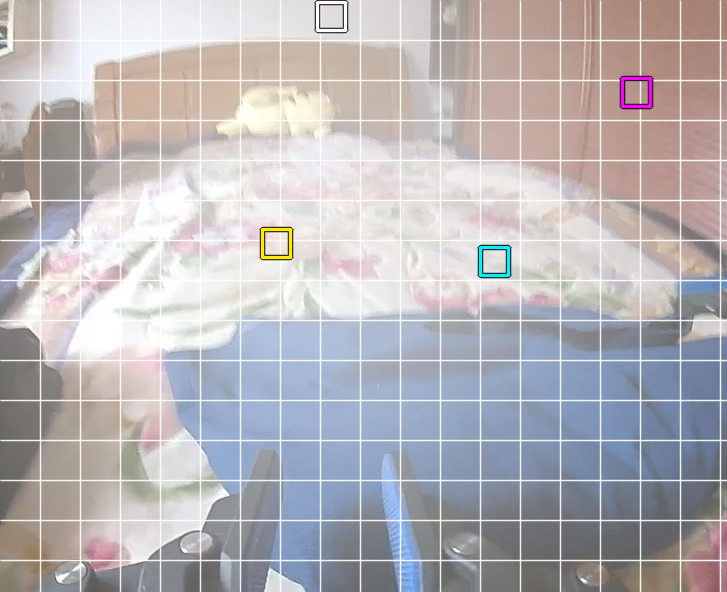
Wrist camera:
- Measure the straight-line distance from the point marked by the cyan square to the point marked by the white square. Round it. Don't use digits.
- Sixty-eight inches.
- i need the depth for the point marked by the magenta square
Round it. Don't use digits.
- Thirty-five inches.
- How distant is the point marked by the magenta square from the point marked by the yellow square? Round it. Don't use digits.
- Forty-two inches.
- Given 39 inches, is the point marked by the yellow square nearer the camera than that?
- Yes.
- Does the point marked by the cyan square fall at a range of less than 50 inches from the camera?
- Yes.
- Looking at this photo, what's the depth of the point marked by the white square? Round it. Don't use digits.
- Sixty-eight inches.
